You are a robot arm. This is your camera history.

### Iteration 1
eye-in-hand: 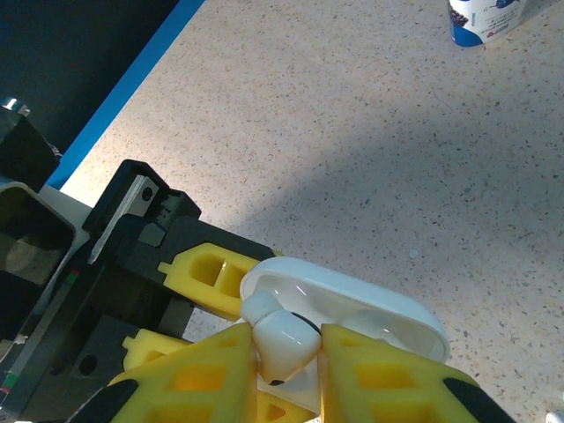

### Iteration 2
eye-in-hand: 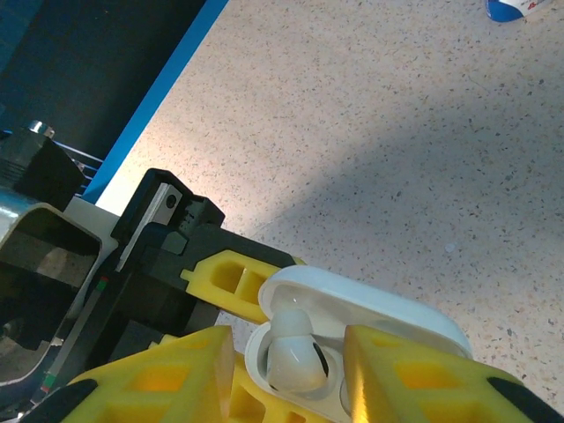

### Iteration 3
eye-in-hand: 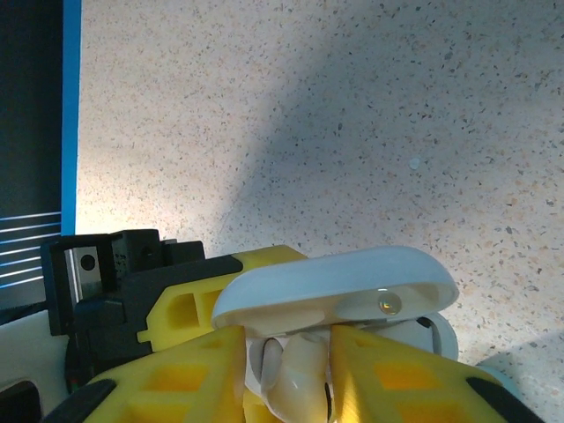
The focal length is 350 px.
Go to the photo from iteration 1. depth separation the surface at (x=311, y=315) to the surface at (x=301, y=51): 0.309 metres.
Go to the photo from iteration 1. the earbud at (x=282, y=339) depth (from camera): 0.083 metres.
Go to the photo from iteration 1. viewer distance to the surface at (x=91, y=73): 0.530 metres.
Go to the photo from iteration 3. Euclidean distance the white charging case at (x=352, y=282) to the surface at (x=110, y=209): 0.458 metres.
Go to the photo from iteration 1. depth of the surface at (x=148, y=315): 0.143 metres.
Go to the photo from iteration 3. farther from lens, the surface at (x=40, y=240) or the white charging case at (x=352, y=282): The surface at (x=40, y=240).
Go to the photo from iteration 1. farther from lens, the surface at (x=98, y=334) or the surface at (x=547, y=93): The surface at (x=547, y=93).
